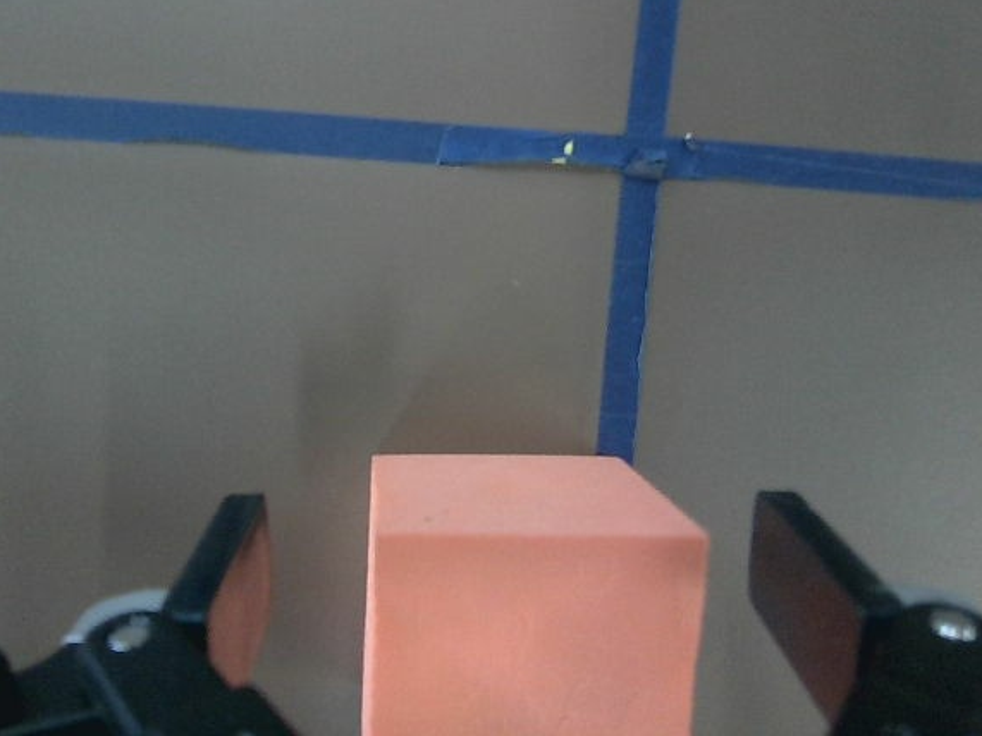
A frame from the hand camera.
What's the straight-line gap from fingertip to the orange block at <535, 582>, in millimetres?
19 millimetres
